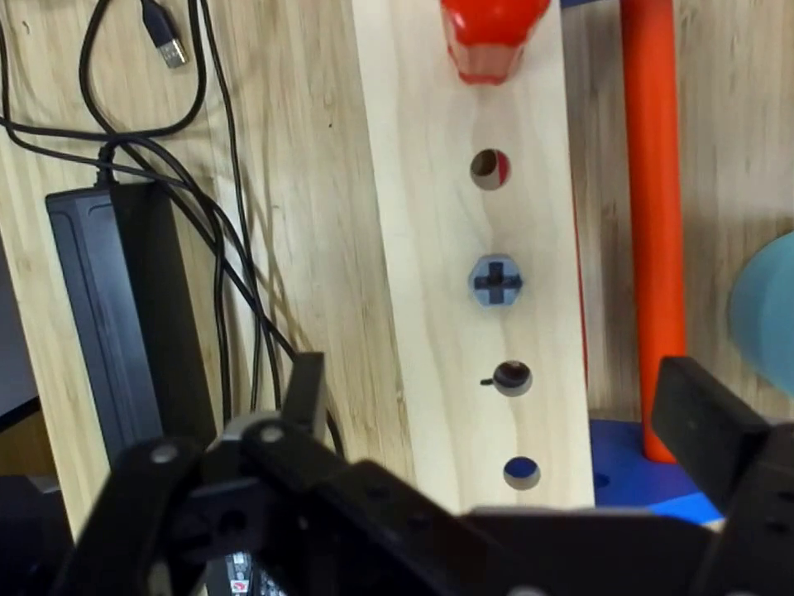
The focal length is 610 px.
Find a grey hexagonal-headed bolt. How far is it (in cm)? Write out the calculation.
Location: (496, 282)
Opposite edges: (468, 280), (522, 280)
Apparent span = 522 - 468 = 54 px
True span ≈ 1.9 cm
Distance = focal length · true span / apparent span = 610 · 1.9 / 54 = 21.5 cm
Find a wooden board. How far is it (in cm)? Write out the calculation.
Location: (441, 118)
Opposite edges: (386, 258), (574, 245)
Apparent span = √((574 - 386)² + (258 - 245)²) = 188 px
True span ≈ 6.8 cm
Distance = focal length · true span / apparent span = 610 · 6.8 / 188 = 22.1 cm
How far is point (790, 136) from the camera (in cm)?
30.4
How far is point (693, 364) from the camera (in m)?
0.148
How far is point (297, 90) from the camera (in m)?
0.341
